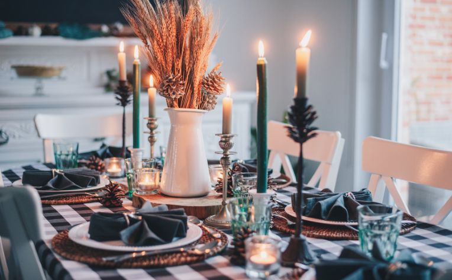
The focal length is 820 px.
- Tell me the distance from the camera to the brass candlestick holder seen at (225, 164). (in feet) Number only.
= 6.0
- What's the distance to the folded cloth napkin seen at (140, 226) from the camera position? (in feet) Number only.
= 5.4
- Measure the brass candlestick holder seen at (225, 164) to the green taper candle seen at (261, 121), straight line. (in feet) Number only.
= 0.7
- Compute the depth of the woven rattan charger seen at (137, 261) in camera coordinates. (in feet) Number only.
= 5.1
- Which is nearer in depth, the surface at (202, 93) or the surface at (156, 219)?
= surface at (156, 219)
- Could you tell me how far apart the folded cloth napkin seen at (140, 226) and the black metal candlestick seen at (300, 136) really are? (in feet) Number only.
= 1.2
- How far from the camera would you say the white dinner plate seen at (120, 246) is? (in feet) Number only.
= 5.3
